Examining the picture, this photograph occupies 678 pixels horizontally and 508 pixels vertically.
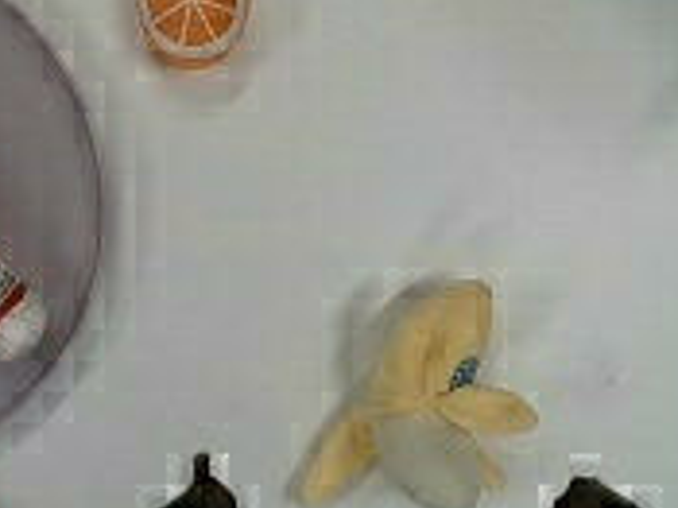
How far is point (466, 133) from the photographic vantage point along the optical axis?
1.909ft

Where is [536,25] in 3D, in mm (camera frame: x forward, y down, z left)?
(592, -108, -92)

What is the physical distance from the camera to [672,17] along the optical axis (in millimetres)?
607

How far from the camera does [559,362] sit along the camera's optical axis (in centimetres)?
58.1

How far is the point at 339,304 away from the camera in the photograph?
565 millimetres

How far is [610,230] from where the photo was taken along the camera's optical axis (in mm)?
588

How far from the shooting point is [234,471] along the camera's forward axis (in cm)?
55.5

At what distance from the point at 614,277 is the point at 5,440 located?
295mm

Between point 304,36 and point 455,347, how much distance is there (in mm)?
162

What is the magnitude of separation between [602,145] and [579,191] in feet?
0.081

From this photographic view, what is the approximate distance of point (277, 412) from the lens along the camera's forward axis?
0.557 metres

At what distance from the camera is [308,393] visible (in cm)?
56.0

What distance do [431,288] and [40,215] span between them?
0.187 m

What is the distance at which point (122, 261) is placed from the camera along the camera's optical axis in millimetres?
557

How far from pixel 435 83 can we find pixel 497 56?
3.2cm

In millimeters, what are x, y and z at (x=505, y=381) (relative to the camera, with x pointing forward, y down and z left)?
(577, 60, -78)

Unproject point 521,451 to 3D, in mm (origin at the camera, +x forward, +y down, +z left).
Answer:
(581, 94, -85)

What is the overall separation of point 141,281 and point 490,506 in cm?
19.6
